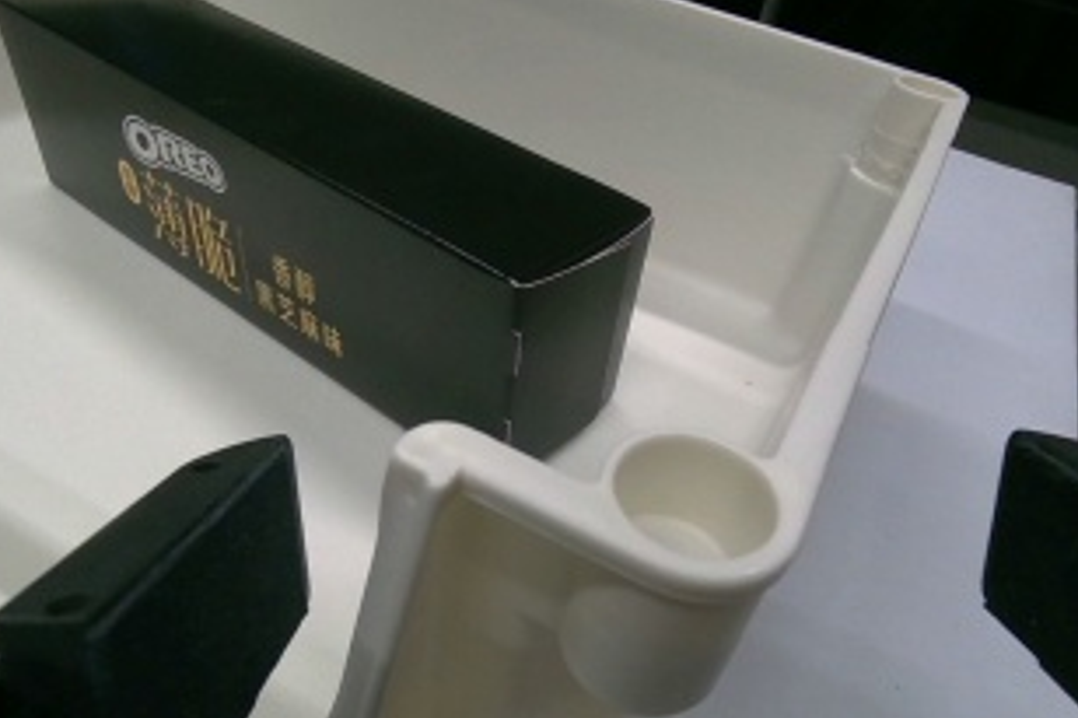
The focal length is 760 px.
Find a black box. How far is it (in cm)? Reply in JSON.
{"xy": [428, 257], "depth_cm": 14.7}
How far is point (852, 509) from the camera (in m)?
0.195
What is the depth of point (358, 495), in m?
0.169
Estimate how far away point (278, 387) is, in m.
0.190
